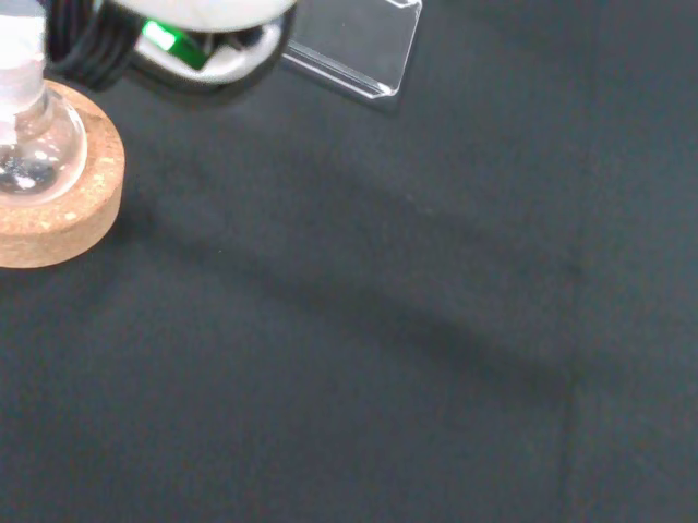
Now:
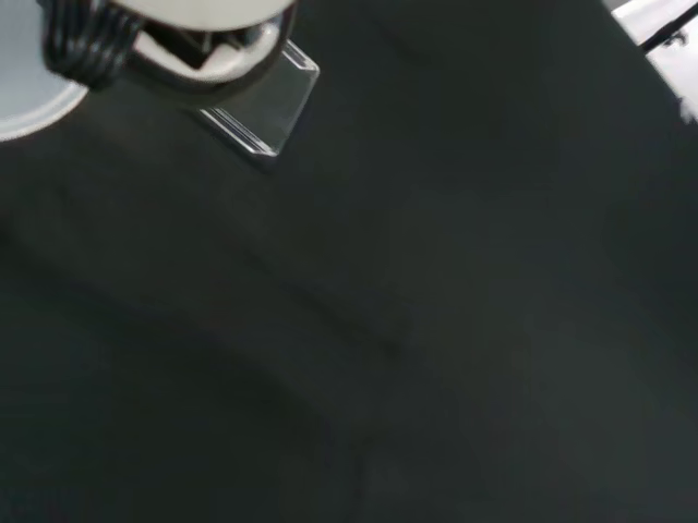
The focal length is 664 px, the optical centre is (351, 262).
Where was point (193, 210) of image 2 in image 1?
[325, 163]
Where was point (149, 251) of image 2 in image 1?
[292, 209]
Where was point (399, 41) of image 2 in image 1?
out of view
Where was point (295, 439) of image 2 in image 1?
[491, 375]
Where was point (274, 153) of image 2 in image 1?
[393, 91]
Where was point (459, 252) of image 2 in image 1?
[627, 153]
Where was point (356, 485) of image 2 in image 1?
[574, 416]
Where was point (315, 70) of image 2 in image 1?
[418, 3]
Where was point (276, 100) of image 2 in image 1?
[384, 41]
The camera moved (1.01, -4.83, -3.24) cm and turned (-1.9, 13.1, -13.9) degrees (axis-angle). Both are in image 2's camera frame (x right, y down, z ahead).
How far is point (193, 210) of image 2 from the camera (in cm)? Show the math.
In image 1: (325, 163)
Lens distortion: small
Without the rotation = (325, 163) rotated by (1.9, -13.1, 13.9) degrees = (199, 115)
Shift in y = 115 - 210 = -95 px
Pixels from centre = 115 - 262 = -147 px
Depth = (focal length * move down - pixels from centre * move ahead) / shift = (664 * (-4.83) - (-147) * (-3.24)) / (-95) = (-3207.12 - 476.28) / (-95) = -3683.4 / (-95) = 38.8 cm
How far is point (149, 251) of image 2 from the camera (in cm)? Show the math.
In image 1: (292, 209)
Lens distortion: small
Without the rotation = (292, 209) rotated by (1.9, -13.1, 13.9) degrees = (152, 152)
Shift in y = 152 - 251 = -99 px
Pixels from centre = 152 - 262 = -110 px
Depth = (focal length * move down - pixels from centre * move ahead) / shift = (664 * (-4.83) - (-110) * (-3.24)) / (-99) = (-3207.12 - 356.4) / (-99) = -3563.52 / (-99) = 36.0 cm
